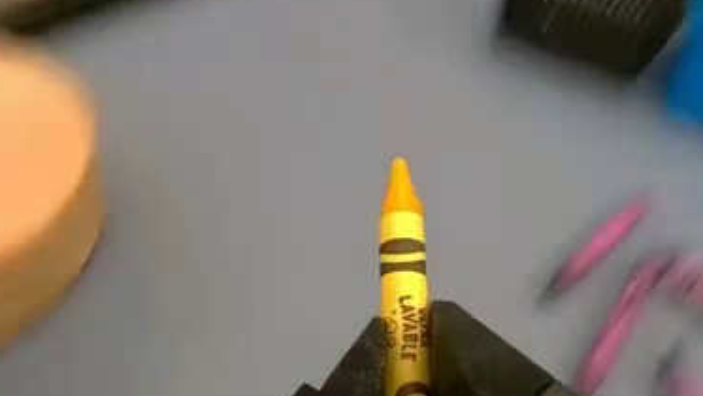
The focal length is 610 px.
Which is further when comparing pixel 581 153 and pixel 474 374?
pixel 581 153

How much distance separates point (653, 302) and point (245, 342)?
160 mm

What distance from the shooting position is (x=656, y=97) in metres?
0.38

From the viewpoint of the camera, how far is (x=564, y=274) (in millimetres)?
236

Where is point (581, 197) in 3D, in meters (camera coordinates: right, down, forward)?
(0.106, 0.000, 0.287)

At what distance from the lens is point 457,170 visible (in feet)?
0.93

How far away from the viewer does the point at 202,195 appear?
23.9cm

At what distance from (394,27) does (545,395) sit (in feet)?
1.12

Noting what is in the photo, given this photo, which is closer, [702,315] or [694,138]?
[702,315]

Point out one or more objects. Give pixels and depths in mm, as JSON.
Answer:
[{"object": "yellow crayon", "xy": [404, 351], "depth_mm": 89}]

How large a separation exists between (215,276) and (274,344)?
0.03m

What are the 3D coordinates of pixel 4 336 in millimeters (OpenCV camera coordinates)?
(-104, 41, 175)

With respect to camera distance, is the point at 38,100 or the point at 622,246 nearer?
the point at 38,100

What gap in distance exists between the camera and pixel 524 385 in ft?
0.24

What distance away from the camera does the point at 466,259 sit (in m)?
0.24

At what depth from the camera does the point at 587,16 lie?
36.1cm

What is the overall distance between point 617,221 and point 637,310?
0.156 feet

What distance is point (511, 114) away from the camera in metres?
0.33
